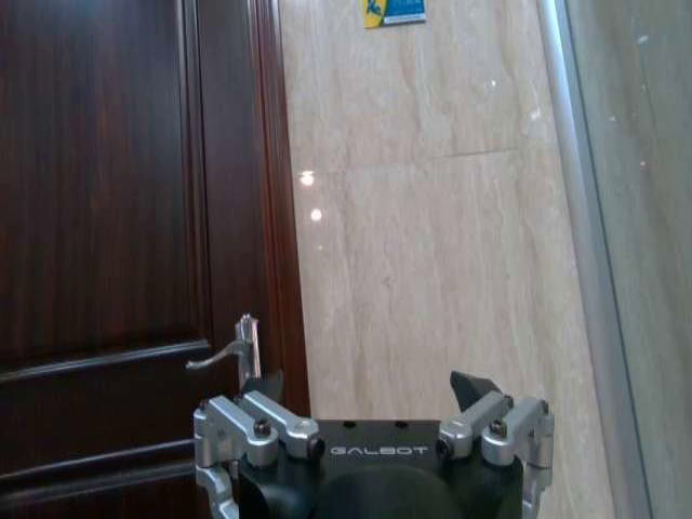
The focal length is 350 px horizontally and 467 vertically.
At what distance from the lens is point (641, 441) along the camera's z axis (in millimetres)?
549

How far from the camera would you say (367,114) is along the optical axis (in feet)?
2.06

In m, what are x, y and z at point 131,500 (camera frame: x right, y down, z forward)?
(-0.393, 0.317, 0.625)

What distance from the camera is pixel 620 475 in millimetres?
530

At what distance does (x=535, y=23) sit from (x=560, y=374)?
492 millimetres

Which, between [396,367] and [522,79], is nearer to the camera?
[396,367]

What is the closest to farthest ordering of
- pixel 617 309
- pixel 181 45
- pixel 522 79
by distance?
pixel 617 309 < pixel 522 79 < pixel 181 45

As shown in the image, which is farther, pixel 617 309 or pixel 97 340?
pixel 97 340

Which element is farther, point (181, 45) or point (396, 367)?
point (181, 45)

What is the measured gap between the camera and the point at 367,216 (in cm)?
60.6

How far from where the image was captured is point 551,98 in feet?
2.10

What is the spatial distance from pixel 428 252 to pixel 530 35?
37.9cm

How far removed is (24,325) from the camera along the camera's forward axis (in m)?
0.65

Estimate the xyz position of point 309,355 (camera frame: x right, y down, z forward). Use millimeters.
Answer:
(-64, 110, 576)

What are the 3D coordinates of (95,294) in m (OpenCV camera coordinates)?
(-0.486, 0.041, 0.665)

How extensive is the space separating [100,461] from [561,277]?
860mm

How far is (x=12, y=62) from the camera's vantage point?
709 millimetres

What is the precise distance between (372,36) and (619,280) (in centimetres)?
53.6

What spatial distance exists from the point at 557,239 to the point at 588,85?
21.3 centimetres

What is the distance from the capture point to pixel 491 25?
658 millimetres

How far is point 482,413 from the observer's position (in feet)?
0.46

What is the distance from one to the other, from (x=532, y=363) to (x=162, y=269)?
68.5cm

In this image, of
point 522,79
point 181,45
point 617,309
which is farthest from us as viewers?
point 181,45
